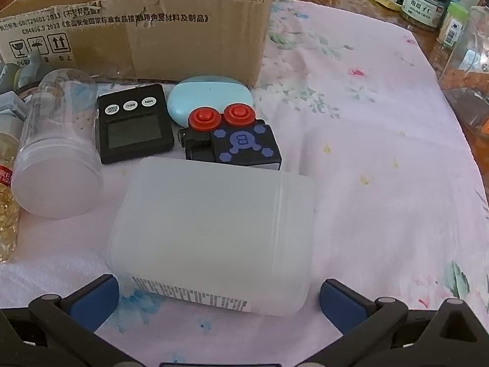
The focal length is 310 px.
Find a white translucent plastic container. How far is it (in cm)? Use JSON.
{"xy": [206, 233], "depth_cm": 12.6}
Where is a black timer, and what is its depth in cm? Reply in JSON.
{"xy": [134, 125], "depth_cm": 20.1}
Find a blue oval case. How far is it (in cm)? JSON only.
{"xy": [215, 91], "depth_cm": 20.0}
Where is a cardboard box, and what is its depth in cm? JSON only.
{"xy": [178, 14], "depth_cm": 17.9}
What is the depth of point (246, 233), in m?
0.126
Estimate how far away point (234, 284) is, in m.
0.117
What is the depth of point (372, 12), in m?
0.375
